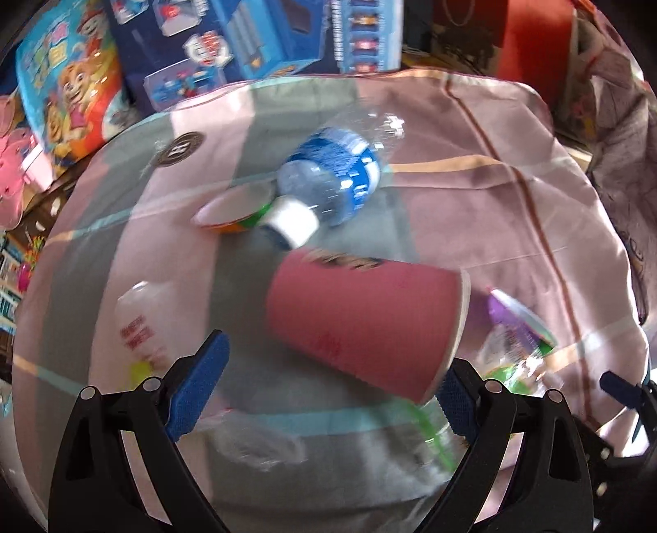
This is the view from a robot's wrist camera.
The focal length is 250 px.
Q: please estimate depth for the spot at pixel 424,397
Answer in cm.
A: 8.4
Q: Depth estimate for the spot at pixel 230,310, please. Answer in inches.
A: 6.6
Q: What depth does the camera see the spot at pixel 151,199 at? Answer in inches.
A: 9.4
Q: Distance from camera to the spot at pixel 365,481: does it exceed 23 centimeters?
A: no
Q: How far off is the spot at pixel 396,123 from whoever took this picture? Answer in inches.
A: 7.4
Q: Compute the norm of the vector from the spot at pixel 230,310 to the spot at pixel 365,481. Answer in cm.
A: 14.4
